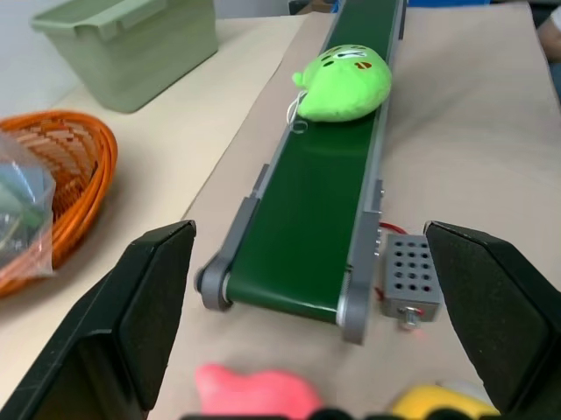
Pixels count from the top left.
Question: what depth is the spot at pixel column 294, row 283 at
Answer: 0.21 meters

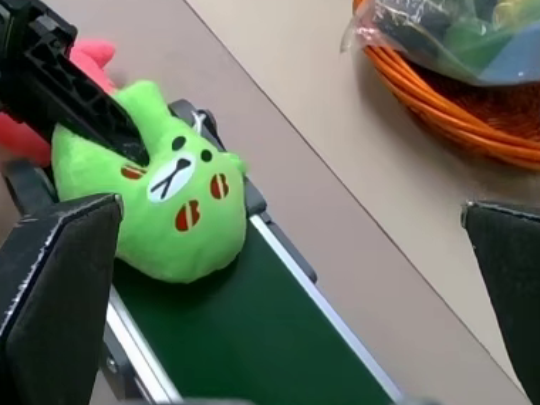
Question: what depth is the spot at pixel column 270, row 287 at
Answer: 0.28 meters

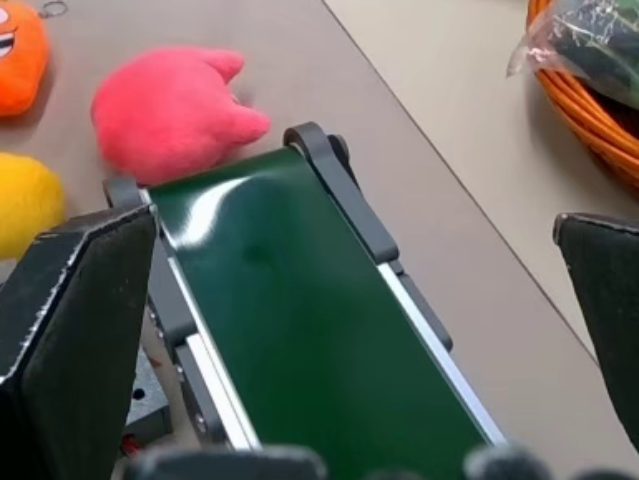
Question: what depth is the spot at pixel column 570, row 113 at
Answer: 0.38 meters

